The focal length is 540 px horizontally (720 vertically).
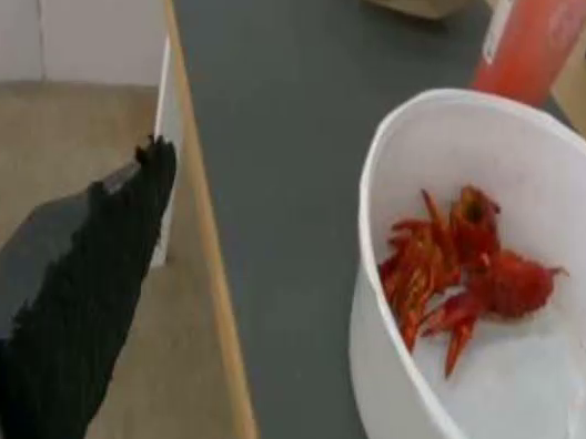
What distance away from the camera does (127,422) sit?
1.07 metres

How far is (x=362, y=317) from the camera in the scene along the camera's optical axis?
285 millimetres

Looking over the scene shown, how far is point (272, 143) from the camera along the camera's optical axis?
1.391 ft

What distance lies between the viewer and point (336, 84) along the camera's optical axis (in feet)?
1.57

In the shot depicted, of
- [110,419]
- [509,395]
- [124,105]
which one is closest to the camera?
[509,395]

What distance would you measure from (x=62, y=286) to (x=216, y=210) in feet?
0.97

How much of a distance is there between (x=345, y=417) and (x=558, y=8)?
264mm

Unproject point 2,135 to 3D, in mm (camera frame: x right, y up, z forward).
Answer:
(-694, 155, 1366)

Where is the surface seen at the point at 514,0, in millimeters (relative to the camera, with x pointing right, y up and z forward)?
(169, 126, 385)

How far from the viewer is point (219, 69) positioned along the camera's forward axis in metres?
0.46

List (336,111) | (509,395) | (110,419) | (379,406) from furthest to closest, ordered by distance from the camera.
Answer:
(110,419)
(336,111)
(509,395)
(379,406)

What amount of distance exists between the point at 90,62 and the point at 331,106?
120.7 centimetres

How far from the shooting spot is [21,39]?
142.4cm

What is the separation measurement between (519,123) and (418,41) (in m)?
0.21

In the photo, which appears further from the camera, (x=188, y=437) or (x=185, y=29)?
(x=188, y=437)

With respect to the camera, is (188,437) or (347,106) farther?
(188,437)

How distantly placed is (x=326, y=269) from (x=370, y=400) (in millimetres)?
95

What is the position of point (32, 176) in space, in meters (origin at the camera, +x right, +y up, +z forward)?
(-0.601, 0.078, 1.320)

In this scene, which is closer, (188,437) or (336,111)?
(336,111)

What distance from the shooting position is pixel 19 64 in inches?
57.53

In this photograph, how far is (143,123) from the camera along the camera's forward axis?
4.831 ft

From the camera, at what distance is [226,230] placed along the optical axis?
37.4 cm

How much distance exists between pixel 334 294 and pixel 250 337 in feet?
0.20
